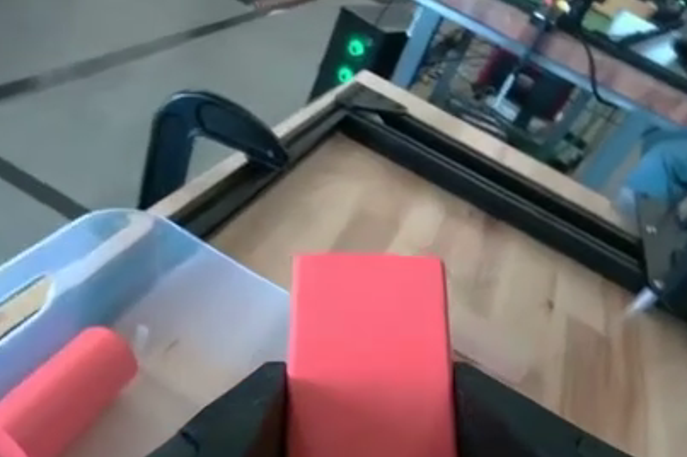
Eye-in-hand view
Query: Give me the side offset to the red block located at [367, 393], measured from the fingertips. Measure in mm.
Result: Left by 2 mm
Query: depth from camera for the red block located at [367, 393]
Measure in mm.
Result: 96 mm
